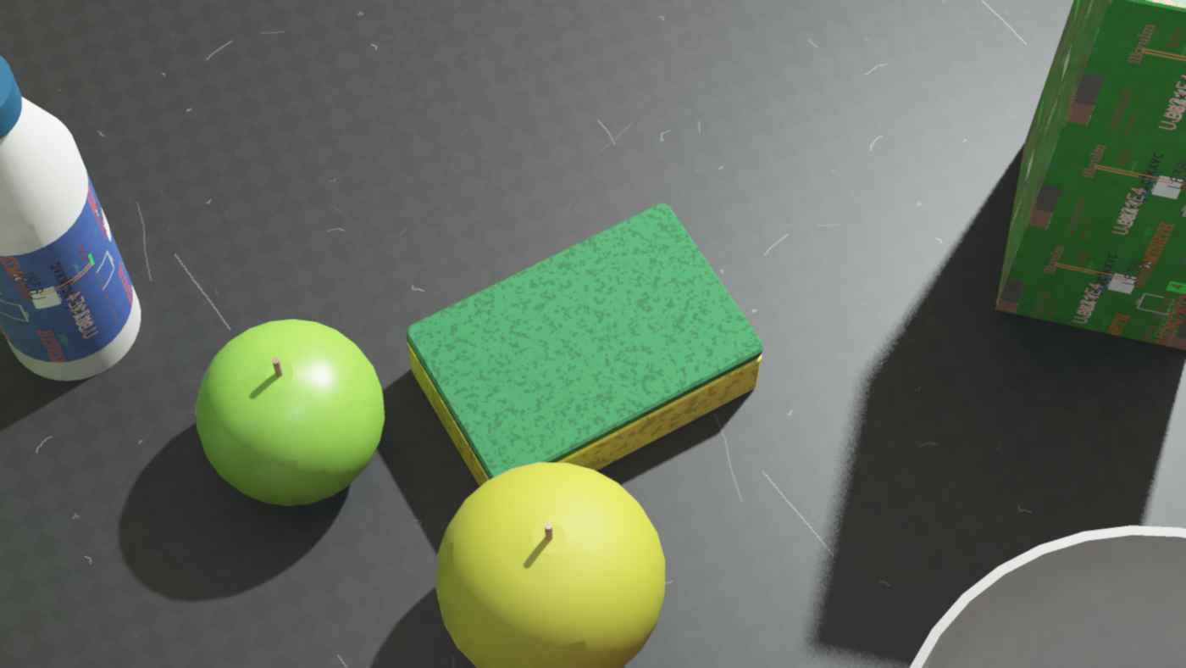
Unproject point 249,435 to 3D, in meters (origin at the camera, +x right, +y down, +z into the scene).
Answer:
(-0.116, 0.034, 0.693)

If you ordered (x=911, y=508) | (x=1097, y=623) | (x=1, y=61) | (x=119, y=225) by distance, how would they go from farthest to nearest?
(x=119, y=225)
(x=911, y=508)
(x=1097, y=623)
(x=1, y=61)

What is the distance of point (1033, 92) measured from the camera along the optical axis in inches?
32.42

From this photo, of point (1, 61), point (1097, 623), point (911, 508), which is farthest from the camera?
point (911, 508)

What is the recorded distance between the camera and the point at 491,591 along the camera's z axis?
0.656 metres

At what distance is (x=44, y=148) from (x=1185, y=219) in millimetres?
379

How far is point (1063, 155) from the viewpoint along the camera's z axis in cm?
68.0

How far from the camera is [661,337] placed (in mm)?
736

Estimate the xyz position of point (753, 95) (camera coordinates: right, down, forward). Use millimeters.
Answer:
(64, -95, 823)

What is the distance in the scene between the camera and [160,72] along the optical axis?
0.827 metres

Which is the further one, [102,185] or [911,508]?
[102,185]

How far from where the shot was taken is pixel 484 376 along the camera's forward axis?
72.8cm

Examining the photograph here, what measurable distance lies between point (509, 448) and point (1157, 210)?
235 millimetres

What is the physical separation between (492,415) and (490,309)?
4.2 centimetres

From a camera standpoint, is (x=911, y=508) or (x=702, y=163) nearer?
(x=911, y=508)

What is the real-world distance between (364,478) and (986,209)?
0.262 meters

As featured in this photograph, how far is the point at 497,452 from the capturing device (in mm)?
714

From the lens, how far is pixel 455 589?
66.6 cm

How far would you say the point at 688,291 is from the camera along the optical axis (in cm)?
74.4

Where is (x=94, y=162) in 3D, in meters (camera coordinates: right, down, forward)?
(-0.196, -0.067, 0.807)

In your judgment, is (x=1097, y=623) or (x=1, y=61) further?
(x=1097, y=623)

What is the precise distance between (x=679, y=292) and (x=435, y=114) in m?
0.140

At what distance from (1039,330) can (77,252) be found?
0.352 m
